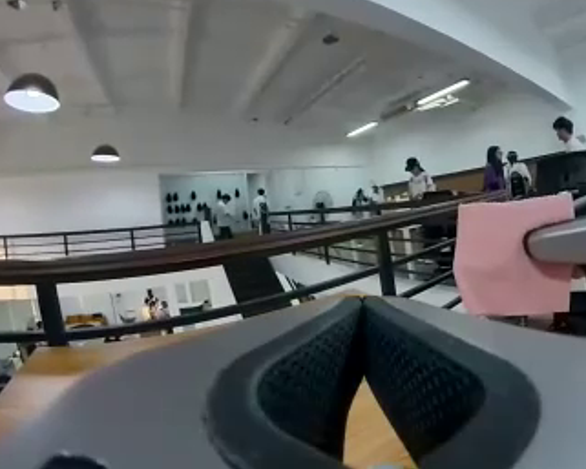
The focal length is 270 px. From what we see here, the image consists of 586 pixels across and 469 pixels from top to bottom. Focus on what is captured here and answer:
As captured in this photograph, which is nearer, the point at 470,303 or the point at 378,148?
the point at 470,303

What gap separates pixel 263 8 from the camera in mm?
2603

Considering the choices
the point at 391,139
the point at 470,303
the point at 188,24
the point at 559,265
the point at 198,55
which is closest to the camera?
the point at 559,265

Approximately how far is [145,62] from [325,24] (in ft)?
9.241

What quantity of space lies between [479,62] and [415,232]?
76.54 inches

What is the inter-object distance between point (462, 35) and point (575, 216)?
2137 mm

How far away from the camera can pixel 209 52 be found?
349.0 centimetres

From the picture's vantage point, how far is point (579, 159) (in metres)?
0.764

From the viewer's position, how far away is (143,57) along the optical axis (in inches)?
135.84

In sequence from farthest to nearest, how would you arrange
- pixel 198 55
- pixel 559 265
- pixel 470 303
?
pixel 198 55 > pixel 470 303 > pixel 559 265

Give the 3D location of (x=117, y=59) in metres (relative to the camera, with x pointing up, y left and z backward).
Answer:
(2.338, 2.726, -3.365)

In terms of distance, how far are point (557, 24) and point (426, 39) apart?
11.067ft

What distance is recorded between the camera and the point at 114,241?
5.246 m

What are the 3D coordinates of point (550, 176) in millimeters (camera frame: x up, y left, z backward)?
(208, -1173, -907)

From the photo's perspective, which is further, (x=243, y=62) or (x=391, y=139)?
(x=391, y=139)

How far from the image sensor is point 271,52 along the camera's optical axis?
350.3 centimetres

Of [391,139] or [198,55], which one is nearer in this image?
[198,55]

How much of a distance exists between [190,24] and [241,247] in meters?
3.454

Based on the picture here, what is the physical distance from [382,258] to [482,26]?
225.7 cm

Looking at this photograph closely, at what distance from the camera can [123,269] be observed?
32.23 inches

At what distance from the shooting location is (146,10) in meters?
2.520

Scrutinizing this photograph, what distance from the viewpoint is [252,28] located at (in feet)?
9.792

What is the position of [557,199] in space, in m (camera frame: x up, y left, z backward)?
(0.015, -0.203, -0.153)
